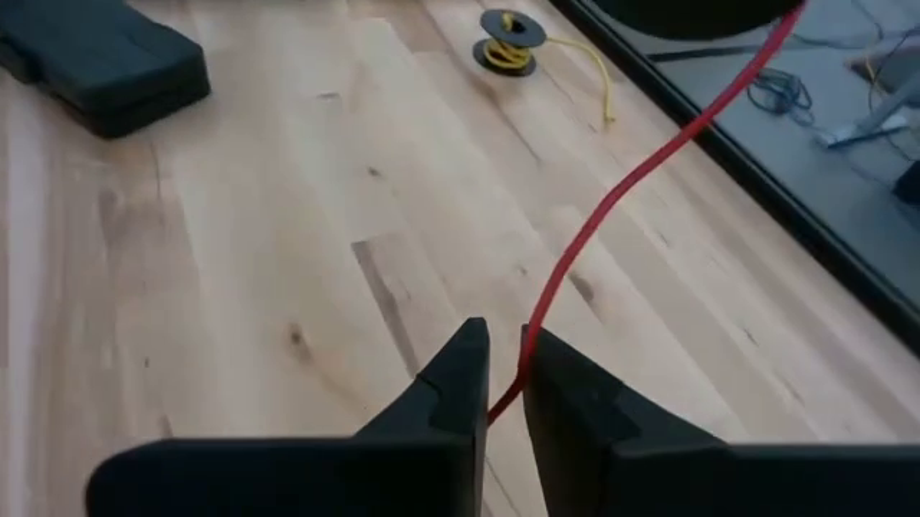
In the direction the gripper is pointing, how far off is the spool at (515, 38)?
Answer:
40.0 cm
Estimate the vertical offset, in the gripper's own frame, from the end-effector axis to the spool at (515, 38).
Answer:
up: 10.0 cm
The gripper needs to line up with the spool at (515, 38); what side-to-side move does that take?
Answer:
right: 4.0 cm
